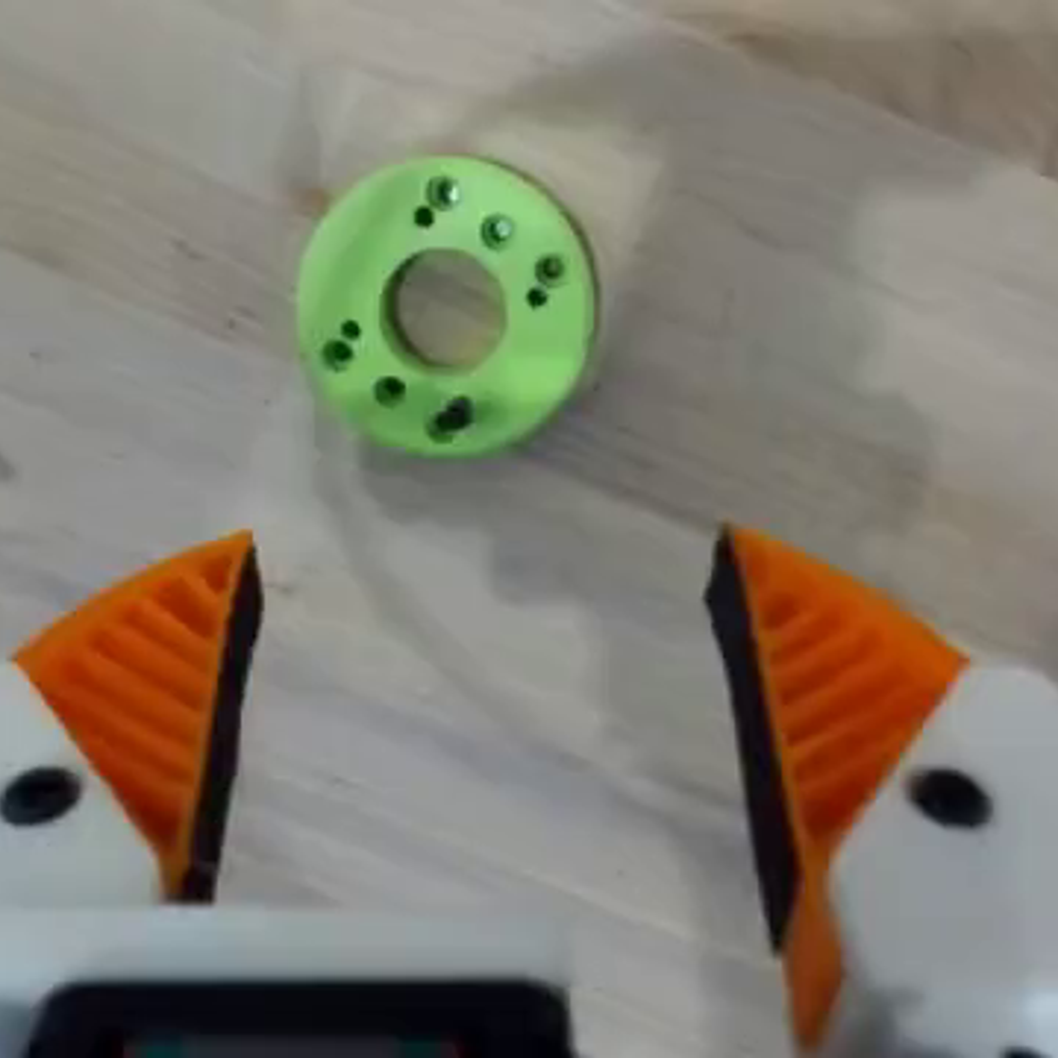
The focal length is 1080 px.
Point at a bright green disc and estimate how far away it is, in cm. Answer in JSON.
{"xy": [442, 204], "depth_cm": 31.4}
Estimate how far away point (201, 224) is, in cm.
33.7
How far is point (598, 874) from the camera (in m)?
0.394
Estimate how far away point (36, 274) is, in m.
0.346
